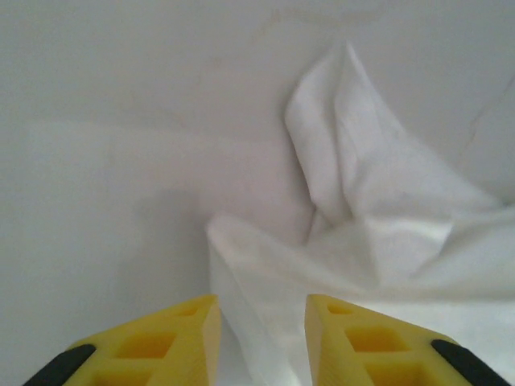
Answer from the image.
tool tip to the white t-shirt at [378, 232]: 78 millimeters
